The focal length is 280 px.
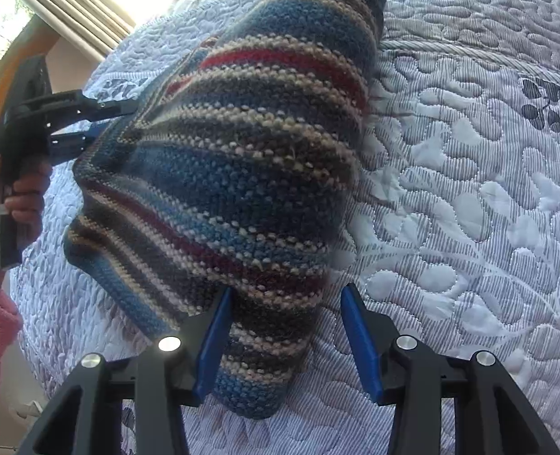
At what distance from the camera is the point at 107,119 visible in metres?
0.234

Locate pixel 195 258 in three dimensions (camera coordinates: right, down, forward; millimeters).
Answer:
(-40, 15, 126)

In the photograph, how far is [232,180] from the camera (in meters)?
0.116

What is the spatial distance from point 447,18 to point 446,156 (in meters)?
0.145

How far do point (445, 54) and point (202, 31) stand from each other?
1.179 ft

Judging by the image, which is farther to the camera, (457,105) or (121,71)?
(121,71)

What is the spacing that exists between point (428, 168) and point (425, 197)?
0.019 metres

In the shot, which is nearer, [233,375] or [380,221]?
[233,375]

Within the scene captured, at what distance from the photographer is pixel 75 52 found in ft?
2.553

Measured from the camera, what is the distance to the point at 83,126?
1.283 ft

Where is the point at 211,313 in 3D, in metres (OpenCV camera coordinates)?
(-0.026, 0.032, 0.099)

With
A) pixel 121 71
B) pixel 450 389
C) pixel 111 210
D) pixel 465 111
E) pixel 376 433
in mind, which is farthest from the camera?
pixel 121 71

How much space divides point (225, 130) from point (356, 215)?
0.089 metres

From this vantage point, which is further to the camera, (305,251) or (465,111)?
(465,111)

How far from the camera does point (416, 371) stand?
0.063m

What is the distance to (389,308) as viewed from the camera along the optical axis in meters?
0.133

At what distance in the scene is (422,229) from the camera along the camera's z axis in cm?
13.9

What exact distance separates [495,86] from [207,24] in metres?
0.408

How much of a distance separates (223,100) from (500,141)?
0.538 ft

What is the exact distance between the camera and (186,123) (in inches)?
5.06

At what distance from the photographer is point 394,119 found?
0.167 m

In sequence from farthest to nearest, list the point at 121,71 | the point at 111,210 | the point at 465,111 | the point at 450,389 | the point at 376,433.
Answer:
the point at 121,71 > the point at 111,210 > the point at 465,111 > the point at 376,433 > the point at 450,389

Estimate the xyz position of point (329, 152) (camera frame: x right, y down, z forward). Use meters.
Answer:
(0.021, -0.032, 0.117)
